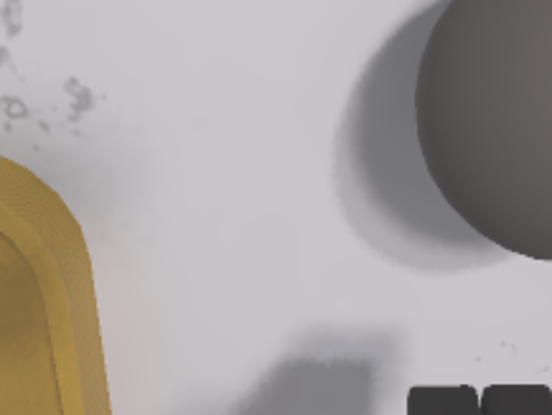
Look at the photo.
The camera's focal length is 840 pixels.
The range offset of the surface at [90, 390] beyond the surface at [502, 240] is 7.4 centimetres.
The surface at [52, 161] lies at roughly 22.7 centimetres from the camera.
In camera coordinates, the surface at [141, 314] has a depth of 24.4 centimetres.
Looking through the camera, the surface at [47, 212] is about 22.1 centimetres away.
